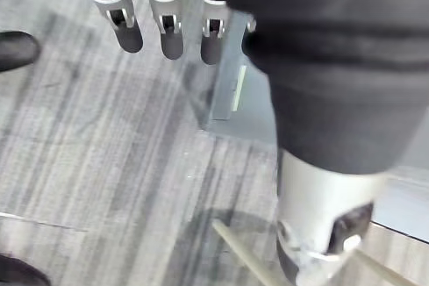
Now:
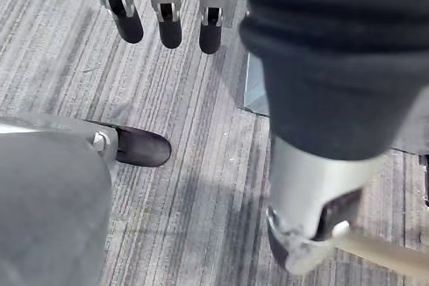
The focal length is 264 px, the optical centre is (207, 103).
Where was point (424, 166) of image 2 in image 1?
hidden
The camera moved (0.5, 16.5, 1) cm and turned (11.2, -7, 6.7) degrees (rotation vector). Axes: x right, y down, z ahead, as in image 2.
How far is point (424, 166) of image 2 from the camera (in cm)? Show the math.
In image 1: hidden, so can't triangulate
Estimated depth ≈ 66.4 cm
